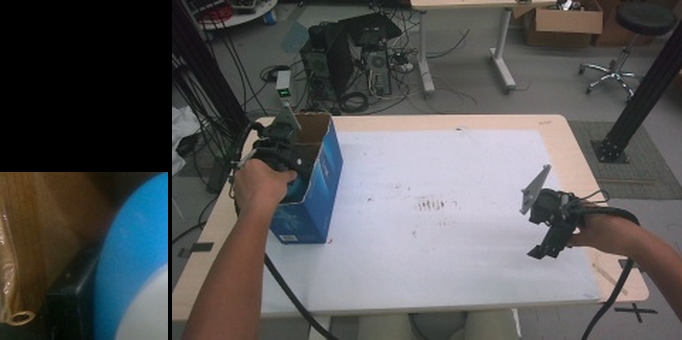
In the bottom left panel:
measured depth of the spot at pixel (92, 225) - 15.6 cm
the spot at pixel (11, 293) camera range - 7.8 cm
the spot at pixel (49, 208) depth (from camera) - 11.0 cm
